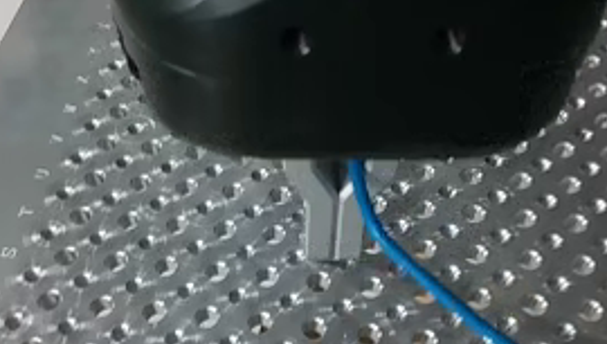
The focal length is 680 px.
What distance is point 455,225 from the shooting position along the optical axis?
0.915ft

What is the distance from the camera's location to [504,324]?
0.831 ft

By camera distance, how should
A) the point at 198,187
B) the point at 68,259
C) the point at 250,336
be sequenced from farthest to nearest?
the point at 198,187 > the point at 68,259 > the point at 250,336

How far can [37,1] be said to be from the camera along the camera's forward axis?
14.45 inches

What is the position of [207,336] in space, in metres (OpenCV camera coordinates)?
(-0.035, 0.060, 0.246)

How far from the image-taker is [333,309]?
25.5cm

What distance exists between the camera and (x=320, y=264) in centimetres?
26.6

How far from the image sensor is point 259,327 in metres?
0.250

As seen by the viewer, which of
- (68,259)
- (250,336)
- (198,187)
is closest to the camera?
(250,336)

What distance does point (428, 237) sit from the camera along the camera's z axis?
0.274 m

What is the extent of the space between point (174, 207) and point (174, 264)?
0.027 m

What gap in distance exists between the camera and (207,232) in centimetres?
27.4

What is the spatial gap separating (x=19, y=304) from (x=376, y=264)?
5.39 inches

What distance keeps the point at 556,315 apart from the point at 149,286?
153mm

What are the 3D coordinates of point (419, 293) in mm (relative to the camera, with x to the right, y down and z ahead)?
(44, 46, 259)

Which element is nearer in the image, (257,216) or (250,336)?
(250,336)

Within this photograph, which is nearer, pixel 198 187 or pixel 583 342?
pixel 583 342

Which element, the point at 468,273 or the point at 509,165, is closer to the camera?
the point at 468,273

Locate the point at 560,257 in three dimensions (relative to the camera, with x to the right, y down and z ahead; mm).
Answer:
(101, 34, 270)

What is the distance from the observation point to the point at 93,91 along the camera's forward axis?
0.324 meters

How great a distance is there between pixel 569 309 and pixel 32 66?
10.44 inches

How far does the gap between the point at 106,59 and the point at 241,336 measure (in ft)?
0.542

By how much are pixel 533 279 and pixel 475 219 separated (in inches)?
1.36
